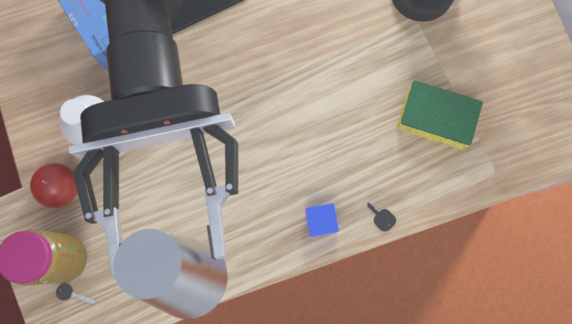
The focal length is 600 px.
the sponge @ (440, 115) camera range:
31 inches
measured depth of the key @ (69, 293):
31 inches
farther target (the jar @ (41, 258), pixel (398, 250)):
pixel (398, 250)
